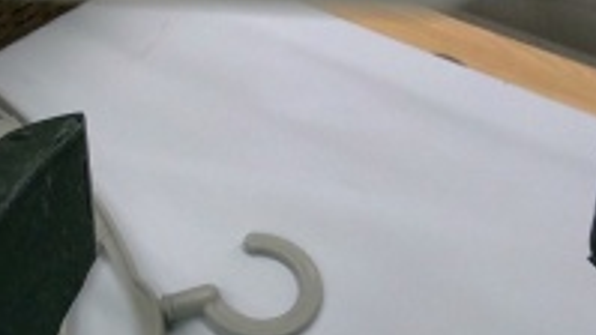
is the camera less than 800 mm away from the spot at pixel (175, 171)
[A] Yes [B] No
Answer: A
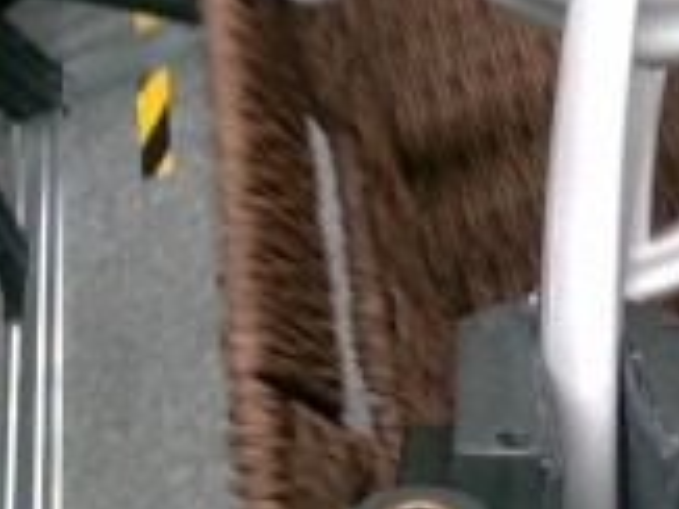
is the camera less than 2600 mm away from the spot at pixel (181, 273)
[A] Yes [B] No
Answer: A
